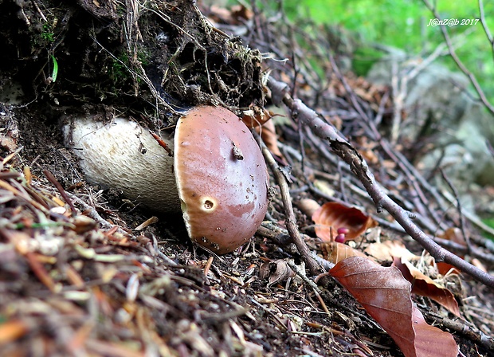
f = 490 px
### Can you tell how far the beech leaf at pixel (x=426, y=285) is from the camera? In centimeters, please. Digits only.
29.1

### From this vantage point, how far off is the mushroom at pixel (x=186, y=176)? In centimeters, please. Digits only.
23.0

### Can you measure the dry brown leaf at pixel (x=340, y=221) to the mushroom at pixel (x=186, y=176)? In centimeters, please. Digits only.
15.0

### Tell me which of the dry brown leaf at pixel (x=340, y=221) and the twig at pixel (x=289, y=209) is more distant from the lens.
dry brown leaf

